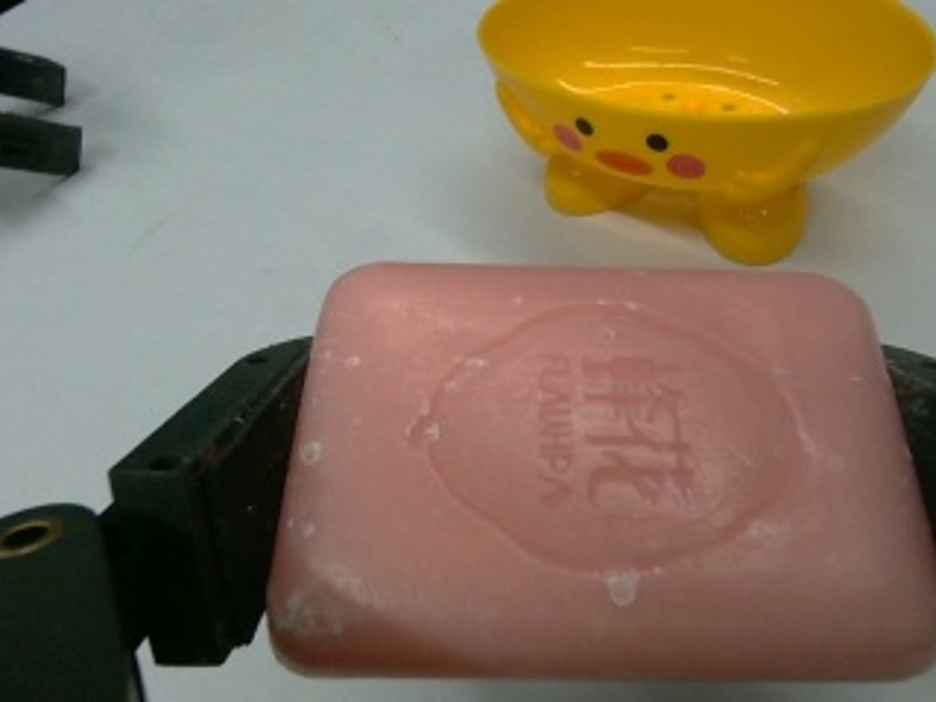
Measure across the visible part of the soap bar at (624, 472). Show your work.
True size: about 7.3 cm
Edge pixels: (289, 468), (912, 476)
Size in the image = sqrt((912 - 289)^2 + (476 - 468)^2) = 623 px
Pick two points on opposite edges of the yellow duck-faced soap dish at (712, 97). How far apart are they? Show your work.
True size: about 9.9 cm
Edge pixels: (516, 131), (884, 131)
Size in the image = 884 - 516 = 368 px
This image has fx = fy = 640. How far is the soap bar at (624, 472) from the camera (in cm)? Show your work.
Distance from the camera = focal length * true size / size in the image = 640 * 7.3 / 623 = 7.5 cm
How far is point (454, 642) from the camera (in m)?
0.064
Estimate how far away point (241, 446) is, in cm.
7.0
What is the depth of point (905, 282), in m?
0.179
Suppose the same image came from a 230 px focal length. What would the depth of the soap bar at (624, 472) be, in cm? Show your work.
Distance from the camera = focal length * true size / size in the image = 230 * 7.3 / 623 = 2.7 cm
